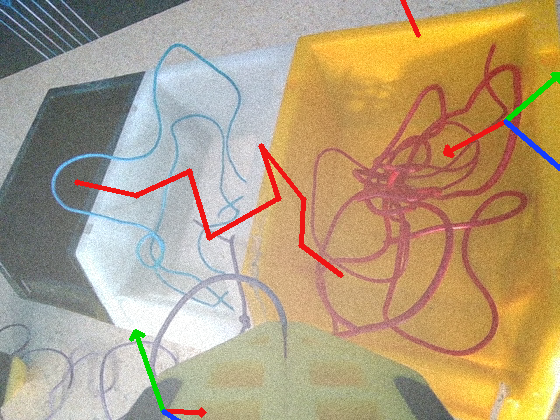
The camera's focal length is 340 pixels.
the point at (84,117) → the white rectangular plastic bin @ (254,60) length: 0.19 meters
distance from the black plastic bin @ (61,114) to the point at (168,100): 0.13 meters
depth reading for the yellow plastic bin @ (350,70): 0.20 meters
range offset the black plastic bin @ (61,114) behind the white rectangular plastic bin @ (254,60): 0.09 meters
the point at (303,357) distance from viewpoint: 0.07 meters
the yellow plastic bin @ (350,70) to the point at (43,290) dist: 0.28 meters
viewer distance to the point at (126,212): 0.23 meters
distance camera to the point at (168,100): 0.25 meters
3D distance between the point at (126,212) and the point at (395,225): 0.18 meters
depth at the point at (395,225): 0.21 meters
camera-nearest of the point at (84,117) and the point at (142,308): the point at (142,308)
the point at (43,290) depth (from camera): 0.27 meters
